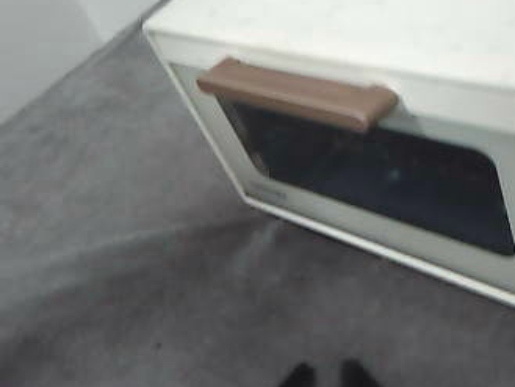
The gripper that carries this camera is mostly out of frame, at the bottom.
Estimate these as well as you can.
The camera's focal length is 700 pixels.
Determine how far the end effector tips are from the beige handle.
(A) 9.7 in
(B) 5.5 in
(C) 3.1 in
(D) 17.3 in
A
